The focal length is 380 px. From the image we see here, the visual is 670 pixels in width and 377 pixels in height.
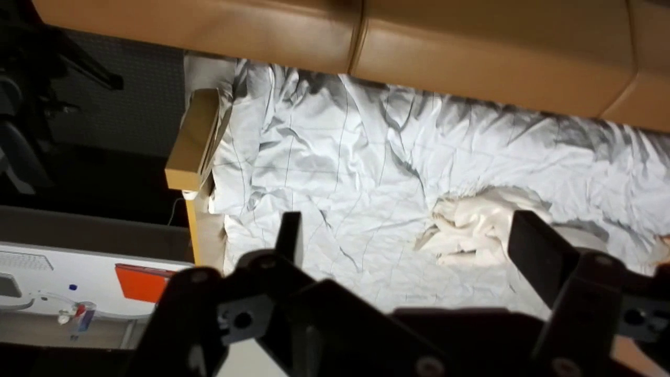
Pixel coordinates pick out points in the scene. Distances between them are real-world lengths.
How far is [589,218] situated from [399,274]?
0.796 metres

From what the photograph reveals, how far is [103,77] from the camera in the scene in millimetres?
1698

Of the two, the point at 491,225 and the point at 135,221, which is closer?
the point at 491,225

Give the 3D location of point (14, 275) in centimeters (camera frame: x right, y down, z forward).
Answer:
(-139.6, 37.1, 166.8)

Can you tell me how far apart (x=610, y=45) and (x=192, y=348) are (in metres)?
0.991

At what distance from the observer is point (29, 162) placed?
3.707 feet

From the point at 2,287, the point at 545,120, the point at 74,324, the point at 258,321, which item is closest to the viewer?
the point at 258,321

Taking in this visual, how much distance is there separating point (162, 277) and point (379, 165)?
42.79 inches

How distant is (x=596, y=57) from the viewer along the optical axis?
0.781 meters

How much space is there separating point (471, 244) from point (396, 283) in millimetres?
540

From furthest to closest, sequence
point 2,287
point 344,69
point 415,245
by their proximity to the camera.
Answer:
1. point 2,287
2. point 415,245
3. point 344,69

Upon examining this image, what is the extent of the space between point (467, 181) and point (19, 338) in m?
2.217

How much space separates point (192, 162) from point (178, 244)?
68.08 inches

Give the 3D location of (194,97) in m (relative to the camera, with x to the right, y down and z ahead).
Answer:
(-0.343, -0.224, 0.928)

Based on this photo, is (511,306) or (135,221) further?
(135,221)

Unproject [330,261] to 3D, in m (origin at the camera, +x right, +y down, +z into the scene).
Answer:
(-0.028, 0.315, 1.693)

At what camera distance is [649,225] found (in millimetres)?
1372

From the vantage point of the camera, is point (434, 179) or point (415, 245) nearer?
point (434, 179)

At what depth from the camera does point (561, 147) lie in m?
1.145

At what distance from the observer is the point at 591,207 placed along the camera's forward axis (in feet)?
4.280

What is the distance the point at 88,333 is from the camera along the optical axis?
1960mm

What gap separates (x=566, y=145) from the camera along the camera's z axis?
1137 millimetres

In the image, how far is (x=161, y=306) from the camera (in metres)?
0.096
